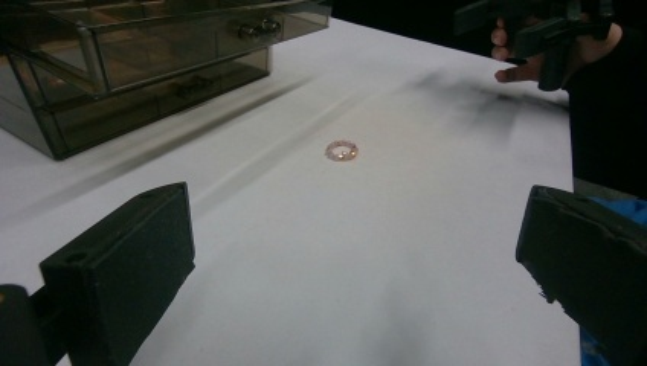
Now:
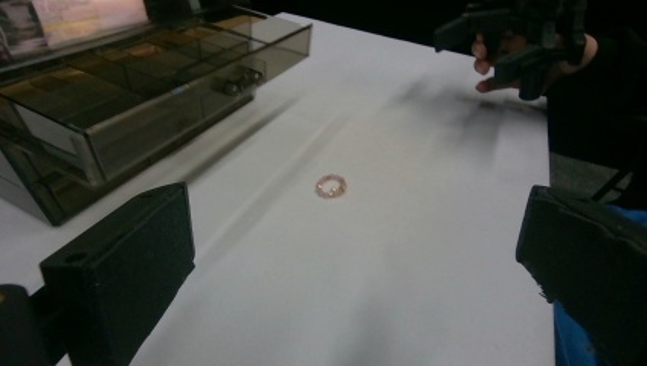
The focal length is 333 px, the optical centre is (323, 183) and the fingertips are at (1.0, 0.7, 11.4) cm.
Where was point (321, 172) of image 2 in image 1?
[333, 138]
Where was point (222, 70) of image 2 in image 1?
[239, 12]
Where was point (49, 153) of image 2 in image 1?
[55, 64]
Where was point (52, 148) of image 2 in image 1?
[59, 62]
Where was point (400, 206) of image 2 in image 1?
[412, 174]
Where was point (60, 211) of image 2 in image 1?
[64, 145]
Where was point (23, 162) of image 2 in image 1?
[31, 83]
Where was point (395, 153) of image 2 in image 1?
[409, 129]
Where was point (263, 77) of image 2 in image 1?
[280, 30]
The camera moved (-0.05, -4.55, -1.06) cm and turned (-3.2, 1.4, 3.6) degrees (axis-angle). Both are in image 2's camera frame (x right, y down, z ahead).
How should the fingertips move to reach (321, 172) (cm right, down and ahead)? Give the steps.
Match in image 1: (333, 138)
Lens distortion: small
Without the rotation = (333, 138) rotated by (3.2, -1.4, -3.6) degrees = (321, 119)
Parallax in y = 119 - 172 = -53 px
Pixels from centre = 119 - 183 = -64 px
Depth = (focal length * move down - pixels from centre * move ahead) / parallax = (333 * (-4.55) - (-64) * (-1.06)) / (-53) = (-1515.15 - 67.84) / (-53) = -1582.99 / (-53) = 29.9 cm
Right of the camera = (x - centre x) * depth / focal length = (321 - 323) * 29.9 / 333 = -0.2 cm
Down from the camera = (y - centre y) * depth / focal length = (172 - 183) * 29.9 / 333 = -1.0 cm
From the fingertips = (right, down, depth) - fingertips = (-0.2, -1.0, 29.9) - (1.0, 0.7, 11.4) = (-1.2, -1.7, 18.5) cm
Is that point where the fingertips would close? no
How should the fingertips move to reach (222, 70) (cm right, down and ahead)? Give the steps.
Match in image 1: (239, 12)
Lens distortion: small
Without the rotation = (239, 12) rotated by (3.2, -1.4, -3.6) degrees = (216, -7)
Parallax in y = -7 - 70 = -77 px
Pixels from centre = -7 - 183 = -190 px
Depth = (focal length * move down - pixels from centre * move ahead) / parallax = (333 * (-4.55) - (-190) * (-1.06)) / (-77) = (-1515.15 - 201.4) / (-77) = -1716.55 / (-77) = 22.3 cm
Right of the camera = (x - centre x) * depth / focal length = (222 - 323) * 22.3 / 333 = -6.8 cm
Down from the camera = (y - centre y) * depth / focal length = (70 - 183) * 22.3 / 333 = -7.6 cm
From the fingertips = (right, down, depth) - fingertips = (-6.8, -7.6, 22.3) - (1.0, 0.7, 11.4) = (-7.8, -8.3, 10.9) cm
Is that point where the fingertips would close? no
